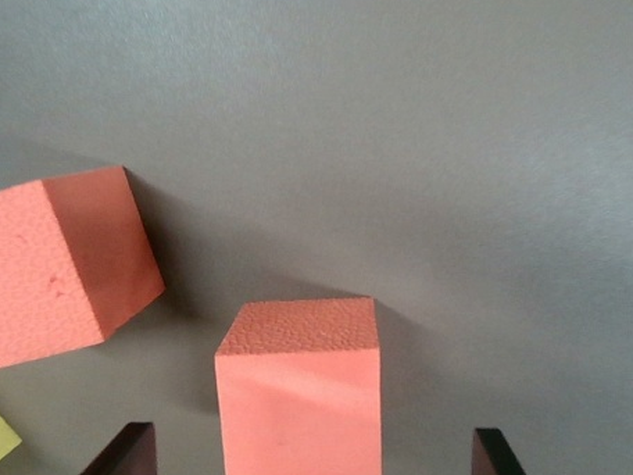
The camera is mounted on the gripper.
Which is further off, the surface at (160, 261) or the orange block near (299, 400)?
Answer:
surface at (160, 261)
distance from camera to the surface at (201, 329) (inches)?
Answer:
10.1
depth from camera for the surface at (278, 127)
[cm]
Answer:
23.5
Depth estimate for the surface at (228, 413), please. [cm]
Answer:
19.7
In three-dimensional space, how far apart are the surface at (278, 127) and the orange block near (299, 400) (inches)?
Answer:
4.5
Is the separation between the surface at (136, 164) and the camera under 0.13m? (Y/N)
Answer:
N
